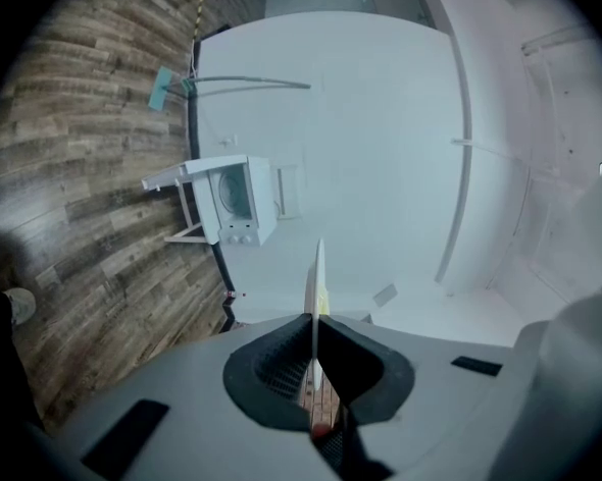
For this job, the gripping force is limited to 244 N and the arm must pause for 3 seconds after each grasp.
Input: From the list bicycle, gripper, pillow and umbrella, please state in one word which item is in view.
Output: Gripper
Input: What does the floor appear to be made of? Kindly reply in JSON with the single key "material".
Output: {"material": "wood"}
Input: Distance of the point at <348, 170> from the lens in centimeters? Reply in plain English.
Output: I'd say 91.3 cm.
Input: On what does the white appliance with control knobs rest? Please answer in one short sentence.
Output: The white appliance rests on a white stand with legs.
Input: Need to know the nearer one: the point at <202, 247> or the microwave seen at <235, 201>. Reply in plain English.
Output: The microwave seen at <235, 201>.
Input: Guess how far the point at <306, 265> is from the lens. [centimeters] Reply in plain English.
Output: Around 124.2 cm.
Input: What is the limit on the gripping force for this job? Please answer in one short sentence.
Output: The gripping force is limited to 244 N.
